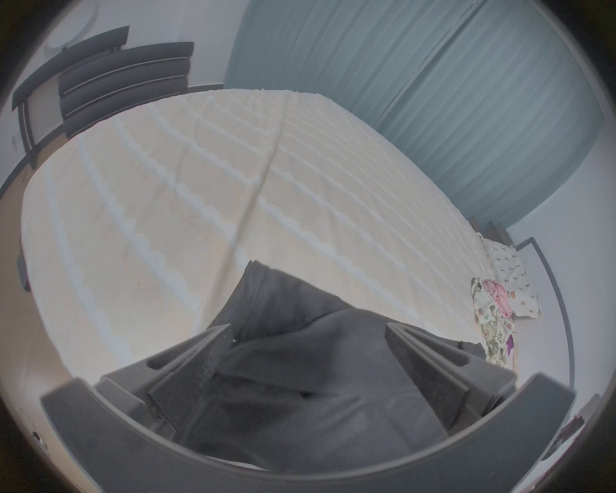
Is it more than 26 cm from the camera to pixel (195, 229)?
No.
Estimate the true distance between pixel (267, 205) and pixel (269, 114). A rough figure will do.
33 cm.
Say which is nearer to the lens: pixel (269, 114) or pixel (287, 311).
Pixel (287, 311).
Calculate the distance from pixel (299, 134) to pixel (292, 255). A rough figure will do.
35 cm.
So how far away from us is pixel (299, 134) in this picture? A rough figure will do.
37 cm.
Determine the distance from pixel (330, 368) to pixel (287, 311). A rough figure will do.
7 cm.
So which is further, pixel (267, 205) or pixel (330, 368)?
Pixel (267, 205).
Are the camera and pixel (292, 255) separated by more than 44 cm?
No.
